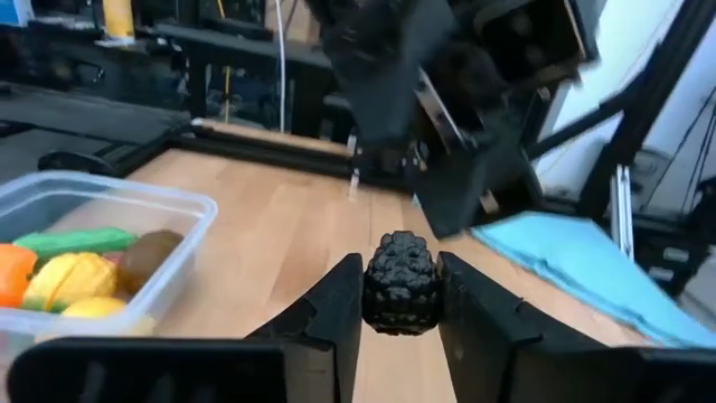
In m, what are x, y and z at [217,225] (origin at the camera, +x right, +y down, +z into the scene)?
(-0.168, 0.024, 0.422)

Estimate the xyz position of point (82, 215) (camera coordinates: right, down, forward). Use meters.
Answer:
(-0.271, 0.010, 0.349)

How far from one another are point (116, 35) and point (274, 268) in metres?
1.834

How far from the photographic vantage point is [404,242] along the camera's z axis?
0.104m

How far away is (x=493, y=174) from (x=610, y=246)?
0.475 metres

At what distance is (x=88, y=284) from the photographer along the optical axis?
0.837 ft

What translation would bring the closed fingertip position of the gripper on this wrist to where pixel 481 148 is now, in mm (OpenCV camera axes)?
(53, -49, 80)

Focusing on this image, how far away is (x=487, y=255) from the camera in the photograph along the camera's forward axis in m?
0.474

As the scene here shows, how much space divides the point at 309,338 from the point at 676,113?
3.582 meters

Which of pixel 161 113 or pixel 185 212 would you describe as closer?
pixel 185 212

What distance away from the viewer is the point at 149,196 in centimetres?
33.5

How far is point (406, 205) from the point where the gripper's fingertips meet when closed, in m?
0.457

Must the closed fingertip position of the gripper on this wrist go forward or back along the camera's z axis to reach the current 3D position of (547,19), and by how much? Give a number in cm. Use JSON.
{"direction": "forward", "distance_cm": 7.2}

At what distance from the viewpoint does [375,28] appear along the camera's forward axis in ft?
0.550

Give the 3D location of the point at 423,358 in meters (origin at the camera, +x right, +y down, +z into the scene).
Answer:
(0.053, 0.130, 0.305)

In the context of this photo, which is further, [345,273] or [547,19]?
[547,19]

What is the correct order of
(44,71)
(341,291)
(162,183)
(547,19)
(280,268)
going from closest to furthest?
(341,291)
(547,19)
(280,268)
(162,183)
(44,71)

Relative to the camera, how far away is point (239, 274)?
0.355 meters

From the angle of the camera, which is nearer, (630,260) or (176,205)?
(176,205)

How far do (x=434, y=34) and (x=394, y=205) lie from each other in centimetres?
40.1

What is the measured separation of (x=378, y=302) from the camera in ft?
0.309

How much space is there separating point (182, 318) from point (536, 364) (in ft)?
1.005

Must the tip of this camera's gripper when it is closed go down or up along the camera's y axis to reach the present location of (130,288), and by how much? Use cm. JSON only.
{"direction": "down", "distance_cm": 4.6}

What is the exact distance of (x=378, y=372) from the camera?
0.284 meters

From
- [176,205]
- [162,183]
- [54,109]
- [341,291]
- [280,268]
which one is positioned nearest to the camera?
[341,291]

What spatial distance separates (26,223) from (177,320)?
0.160 m

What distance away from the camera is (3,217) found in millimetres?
287
